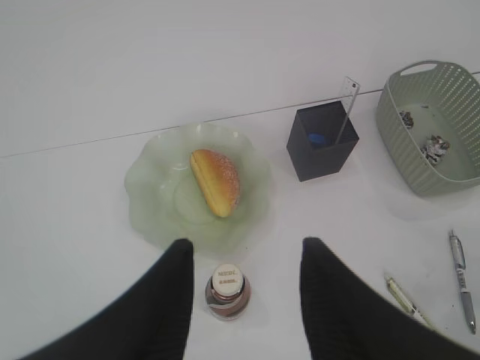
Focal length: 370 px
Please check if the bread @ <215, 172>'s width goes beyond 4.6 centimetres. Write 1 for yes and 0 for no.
1
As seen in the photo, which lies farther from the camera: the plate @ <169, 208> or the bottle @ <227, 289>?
the plate
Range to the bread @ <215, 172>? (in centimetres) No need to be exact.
54 centimetres
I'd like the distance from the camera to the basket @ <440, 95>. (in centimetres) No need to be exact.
66 centimetres
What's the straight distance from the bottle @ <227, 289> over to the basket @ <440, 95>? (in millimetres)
531 millimetres
